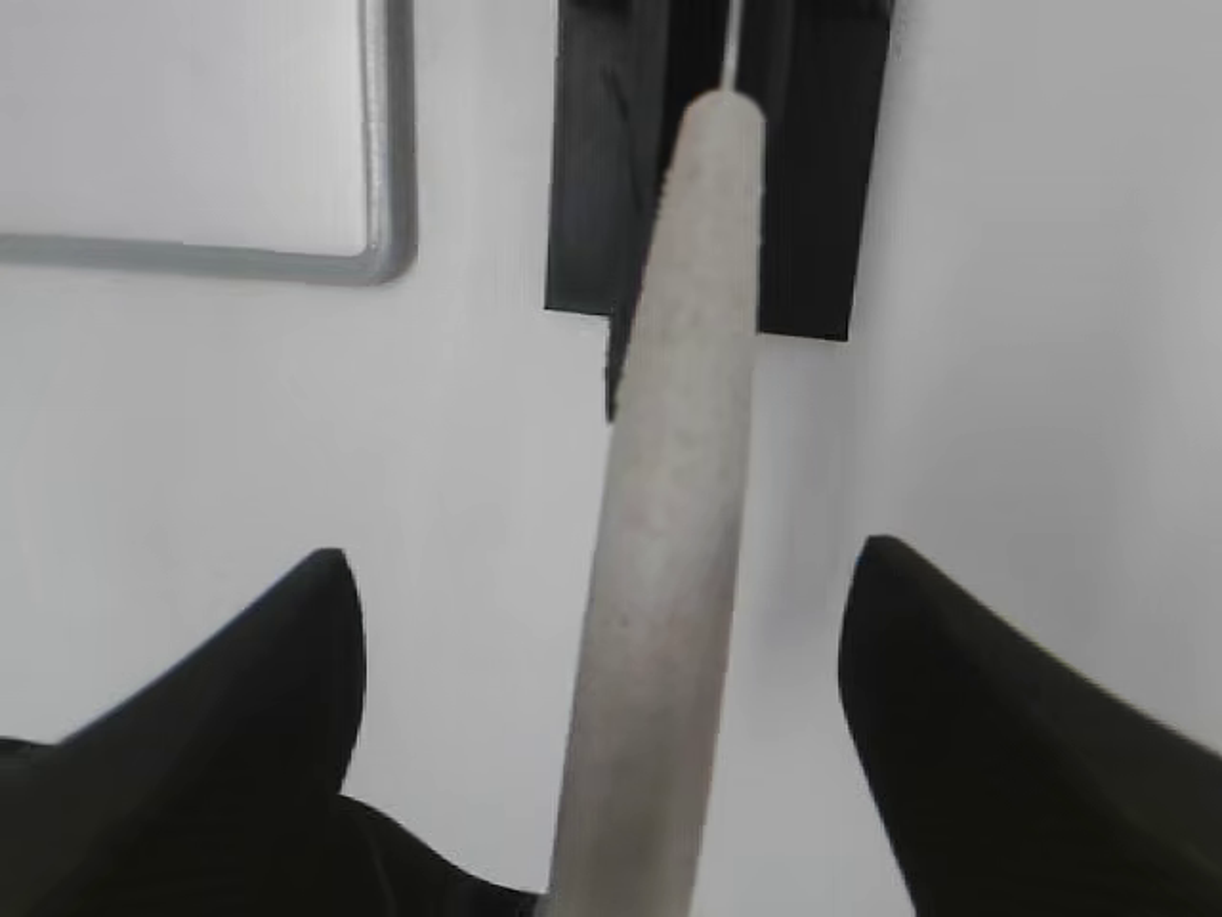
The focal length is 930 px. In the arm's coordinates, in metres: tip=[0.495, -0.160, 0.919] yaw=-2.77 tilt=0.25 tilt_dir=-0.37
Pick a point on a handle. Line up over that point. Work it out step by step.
Handle: at (667, 476)
Going straight down, the gripper lands at: (605, 619)
Gap right in the image ≈ 0.009 m
Gap up in the image ≈ 0.023 m
Image right, in the arm's axes = (cos(yaw), sin(yaw)) = (cos(-2.77), sin(-2.77)) = (-0.932, -0.363)
Image up, in the arm's axes = (-sin(yaw), cos(yaw)) = (0.363, -0.932)
Move = gap right × image right + gap up × image up = 0.009 × (-0.932, -0.363) + 0.023 × (0.363, -0.932) = (0.000, -0.025) m
Goal = tip + move = (0.495, -0.160) + (0.000, -0.025) = (0.495, -0.185) m
Length of the move = √(0.000² + (-0.025)²) = 0.025 m
Already lined up (within 0.02 m)? 0.025 ≥ 0.02, so no
